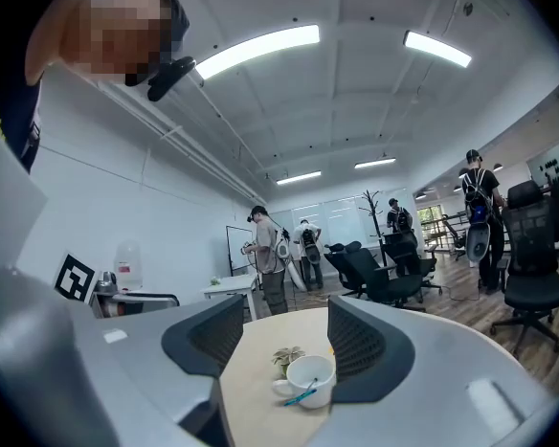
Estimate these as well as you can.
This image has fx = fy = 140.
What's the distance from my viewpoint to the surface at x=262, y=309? The surface at x=262, y=309 sits about 2.65 metres away.
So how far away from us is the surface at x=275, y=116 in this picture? 2.61 metres from the camera.
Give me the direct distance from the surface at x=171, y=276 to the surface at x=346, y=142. Around 5.00 metres, point to point.
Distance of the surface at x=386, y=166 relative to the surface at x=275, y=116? Estimated: 4.19 metres.
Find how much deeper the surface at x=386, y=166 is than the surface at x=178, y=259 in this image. Close to 2.29 metres.
